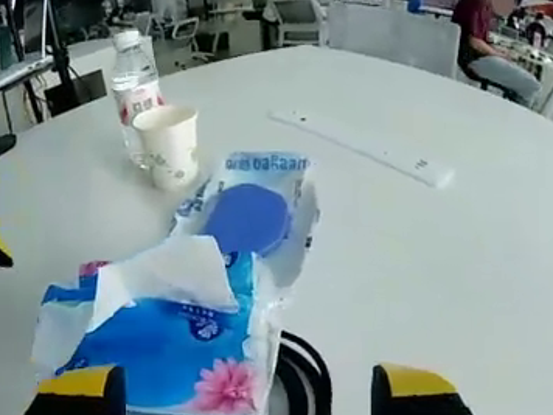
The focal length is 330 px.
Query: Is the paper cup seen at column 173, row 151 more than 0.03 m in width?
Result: Yes.
